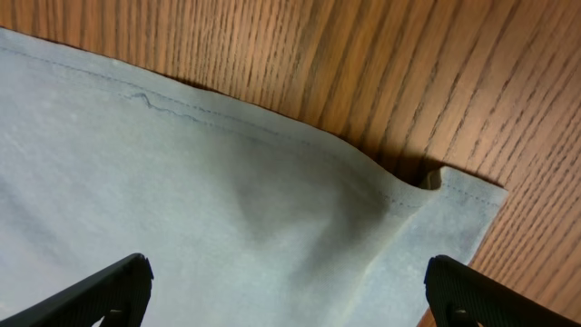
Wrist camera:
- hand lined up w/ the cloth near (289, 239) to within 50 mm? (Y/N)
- Y
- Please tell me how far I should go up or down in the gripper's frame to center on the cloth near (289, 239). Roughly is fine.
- down 4 cm
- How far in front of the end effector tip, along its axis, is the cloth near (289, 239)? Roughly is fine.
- ~6 cm
